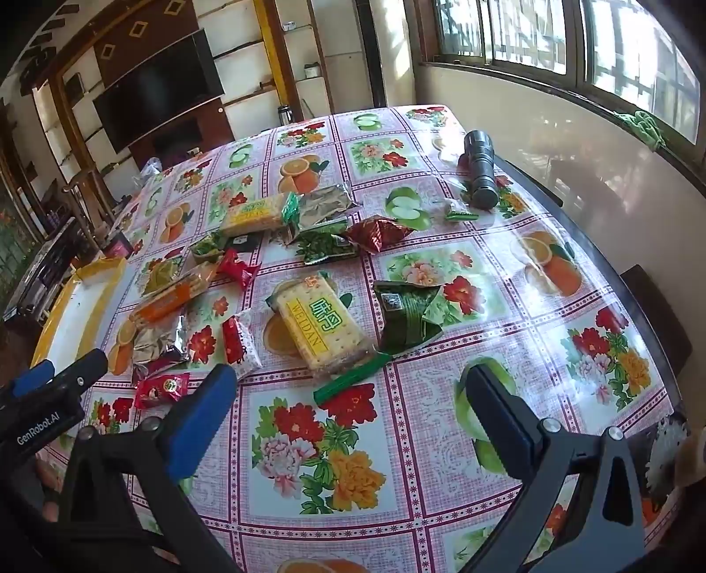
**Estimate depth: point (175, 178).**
47.7 cm

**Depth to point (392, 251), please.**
26.7 cm

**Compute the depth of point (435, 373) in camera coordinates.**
18.0 cm

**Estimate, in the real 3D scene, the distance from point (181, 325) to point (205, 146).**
248.0 cm

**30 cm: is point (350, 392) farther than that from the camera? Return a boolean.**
False

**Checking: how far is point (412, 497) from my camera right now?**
12.8 cm

